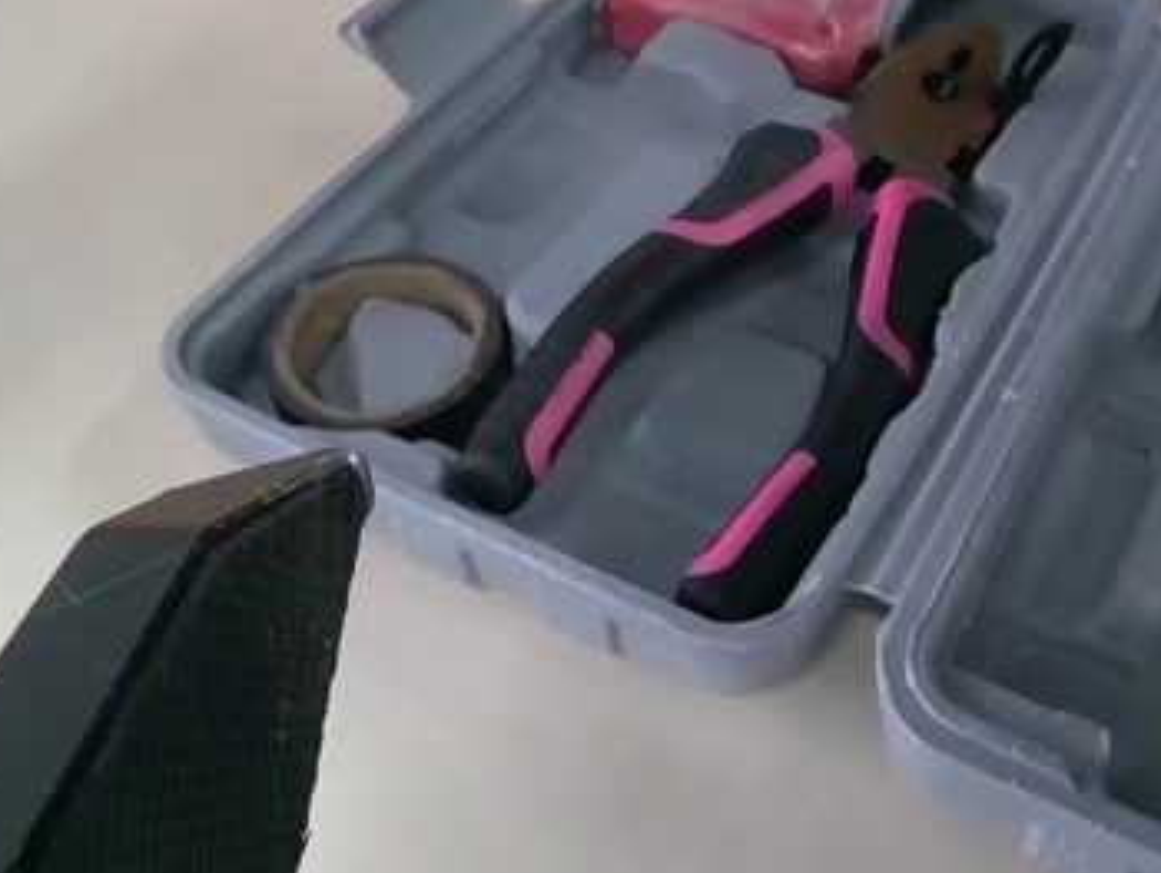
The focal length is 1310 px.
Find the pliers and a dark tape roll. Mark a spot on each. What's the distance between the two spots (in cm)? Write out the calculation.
Pliers: at (940, 97), depth ≈ 26.5 cm
Dark tape roll: at (313, 320), depth ≈ 23.2 cm
Offset in the image plane ≈ 12.7 cm
Depth offset = 26.5 - 23.2 = 3.3 cm
Straight-line distance = √(offset in the image plane² + depth offset²) = √(12.7² + 3.3²) = 13.1 cm
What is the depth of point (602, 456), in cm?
21.5
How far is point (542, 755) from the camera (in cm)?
18.3
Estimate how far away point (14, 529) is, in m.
0.210
